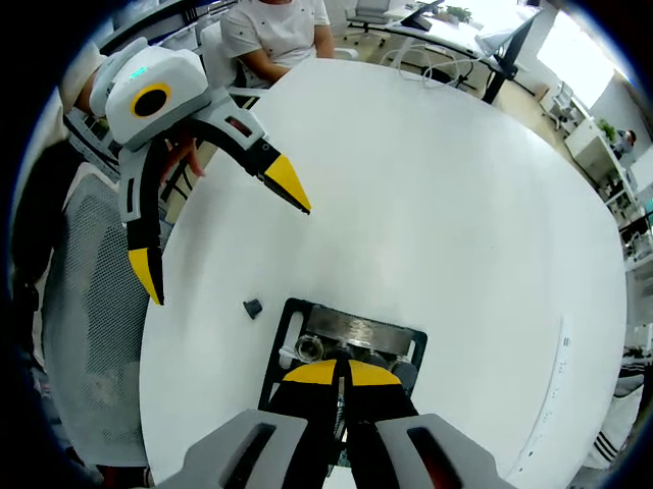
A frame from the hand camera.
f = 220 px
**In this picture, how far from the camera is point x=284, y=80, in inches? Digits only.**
12.3

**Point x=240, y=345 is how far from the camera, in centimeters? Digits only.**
18.6

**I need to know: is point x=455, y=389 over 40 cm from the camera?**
no

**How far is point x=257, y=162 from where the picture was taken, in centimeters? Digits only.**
12.9

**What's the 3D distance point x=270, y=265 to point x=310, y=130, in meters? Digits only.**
0.194

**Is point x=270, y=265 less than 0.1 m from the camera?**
no

